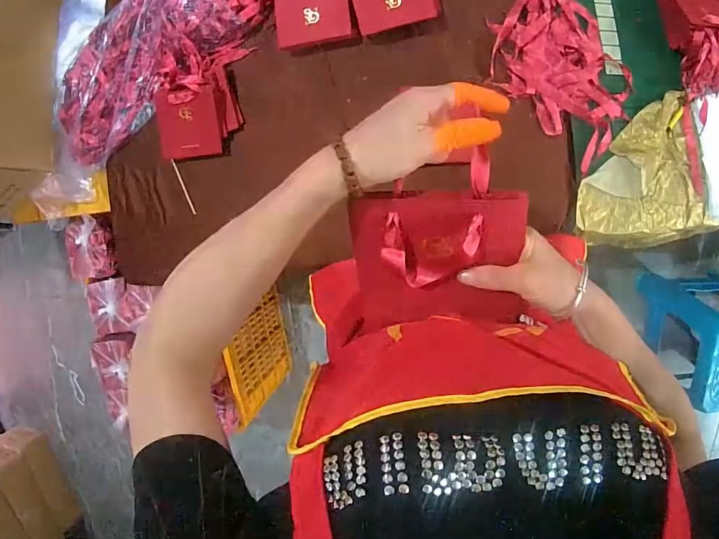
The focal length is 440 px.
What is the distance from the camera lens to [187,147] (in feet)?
2.688

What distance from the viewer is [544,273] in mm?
334

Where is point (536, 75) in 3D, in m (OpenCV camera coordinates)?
(0.319, -0.359, 0.706)

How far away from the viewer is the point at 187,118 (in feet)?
2.600

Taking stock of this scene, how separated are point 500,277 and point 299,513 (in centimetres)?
23.8

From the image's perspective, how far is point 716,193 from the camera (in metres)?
0.672

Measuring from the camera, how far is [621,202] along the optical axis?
2.365 feet

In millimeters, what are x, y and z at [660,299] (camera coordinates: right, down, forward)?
(903, 97, 1100)

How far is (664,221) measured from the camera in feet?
2.365

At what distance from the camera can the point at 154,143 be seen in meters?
0.865

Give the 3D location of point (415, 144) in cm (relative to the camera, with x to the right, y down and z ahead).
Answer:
(3.7, -8.5, 28.8)

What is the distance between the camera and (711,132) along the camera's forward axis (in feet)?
2.111

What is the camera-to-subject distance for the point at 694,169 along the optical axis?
2.208 feet
